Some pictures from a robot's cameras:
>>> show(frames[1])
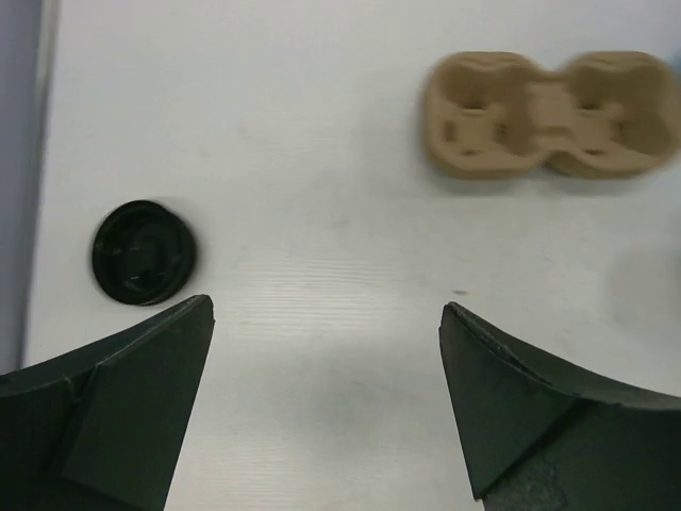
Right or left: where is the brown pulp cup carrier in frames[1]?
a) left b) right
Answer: b) right
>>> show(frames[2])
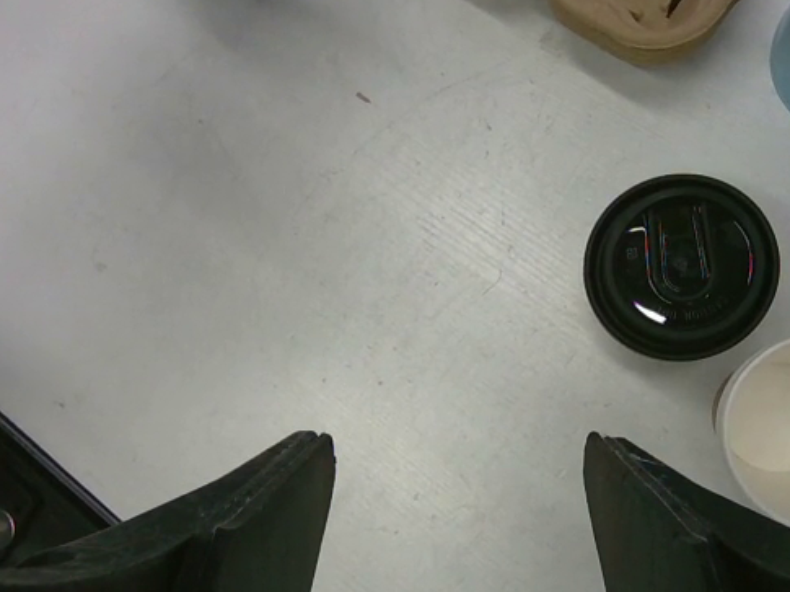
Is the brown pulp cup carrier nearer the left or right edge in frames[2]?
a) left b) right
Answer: b) right
